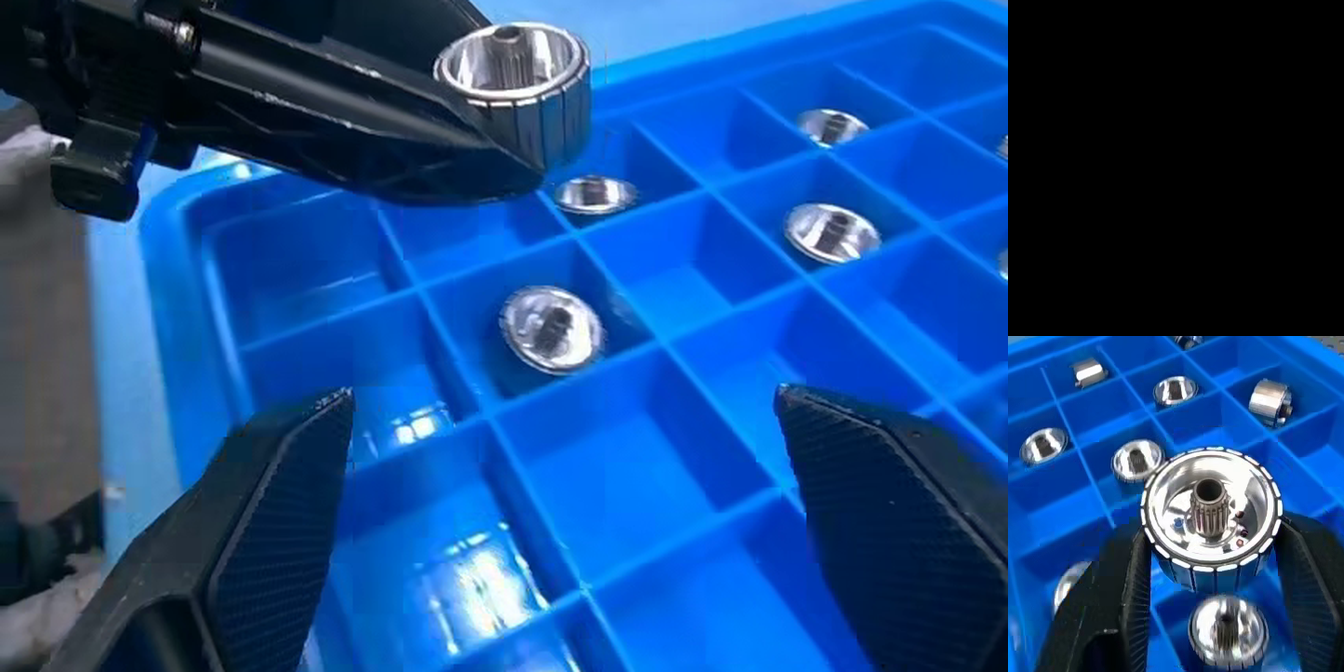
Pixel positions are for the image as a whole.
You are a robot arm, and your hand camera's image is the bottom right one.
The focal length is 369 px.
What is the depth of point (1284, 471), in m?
0.212
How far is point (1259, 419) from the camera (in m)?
0.254
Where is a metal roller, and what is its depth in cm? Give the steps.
Position in the image: (1211, 519)
Edges: (1185, 453), (1246, 583)
Size in the image = √((1246 - 1185)² + (583 - 453)²) = 144 px
Actual size ≈ 4.0 cm
Distance = focal length × actual size / size in the image = 369 × 4.0 / 144 = 10.2 cm
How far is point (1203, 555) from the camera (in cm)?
9.2
